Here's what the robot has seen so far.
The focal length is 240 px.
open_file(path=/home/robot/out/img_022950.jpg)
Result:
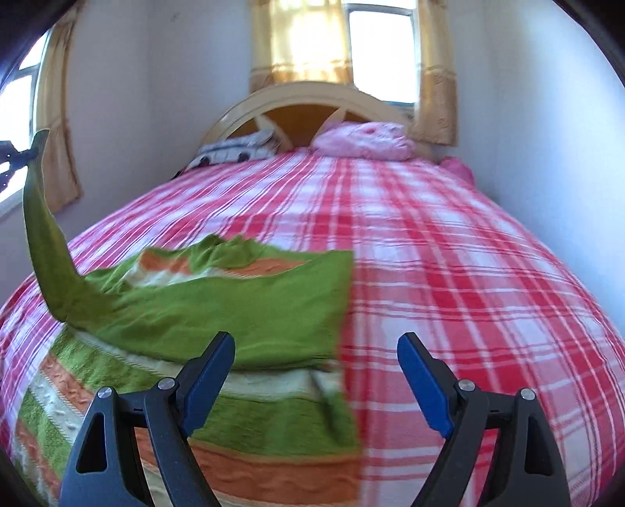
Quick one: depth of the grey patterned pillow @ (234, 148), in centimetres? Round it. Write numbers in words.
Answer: One hundred thirty-four centimetres
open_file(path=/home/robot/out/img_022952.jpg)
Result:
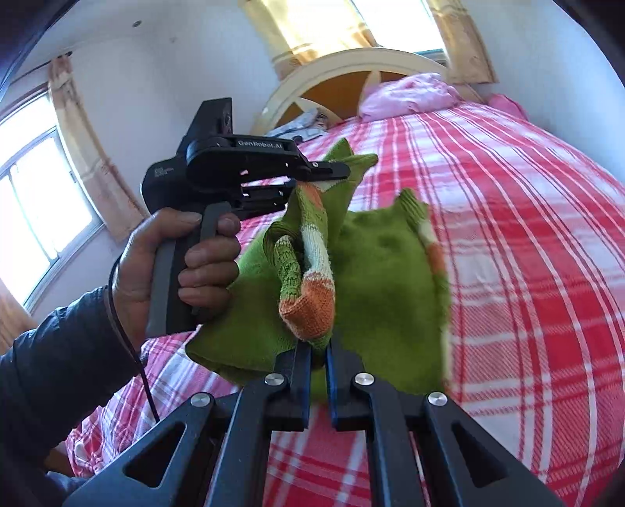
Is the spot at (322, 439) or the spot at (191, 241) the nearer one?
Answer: The spot at (322, 439)
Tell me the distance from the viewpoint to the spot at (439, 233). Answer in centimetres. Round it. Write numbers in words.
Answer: Twenty-five centimetres
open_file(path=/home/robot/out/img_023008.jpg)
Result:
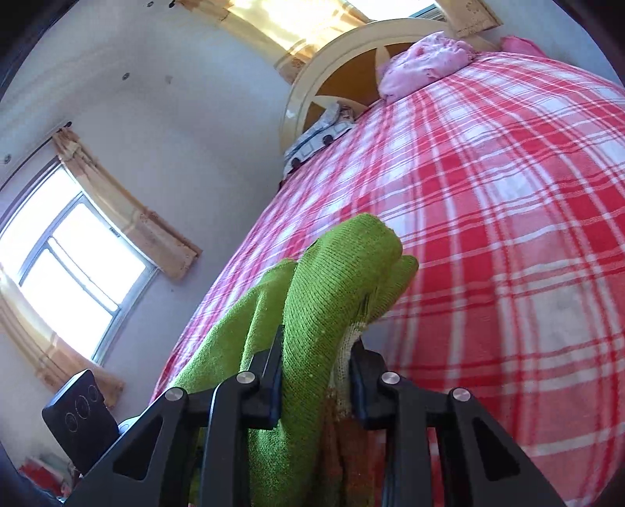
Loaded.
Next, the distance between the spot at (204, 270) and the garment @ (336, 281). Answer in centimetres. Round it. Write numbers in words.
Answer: One hundred eighty-two centimetres
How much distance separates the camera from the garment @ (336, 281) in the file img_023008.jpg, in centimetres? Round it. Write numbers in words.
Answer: Ten centimetres
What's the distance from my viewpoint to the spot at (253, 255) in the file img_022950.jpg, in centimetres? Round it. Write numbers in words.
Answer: Thirty-four centimetres
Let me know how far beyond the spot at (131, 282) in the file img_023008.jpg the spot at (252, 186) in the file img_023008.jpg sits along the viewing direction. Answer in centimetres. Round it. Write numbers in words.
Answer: Eighty-five centimetres
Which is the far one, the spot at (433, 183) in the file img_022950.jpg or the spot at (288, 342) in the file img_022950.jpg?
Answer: The spot at (433, 183) in the file img_022950.jpg
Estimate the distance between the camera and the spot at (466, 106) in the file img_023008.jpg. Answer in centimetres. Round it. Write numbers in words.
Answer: Thirty-six centimetres
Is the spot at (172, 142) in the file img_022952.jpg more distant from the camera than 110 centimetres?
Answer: Yes
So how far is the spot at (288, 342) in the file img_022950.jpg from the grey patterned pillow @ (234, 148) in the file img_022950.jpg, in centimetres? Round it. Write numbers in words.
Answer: One hundred fifty-one centimetres
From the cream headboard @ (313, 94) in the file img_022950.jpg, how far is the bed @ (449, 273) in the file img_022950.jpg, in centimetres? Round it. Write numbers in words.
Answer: One hundred sixty-one centimetres
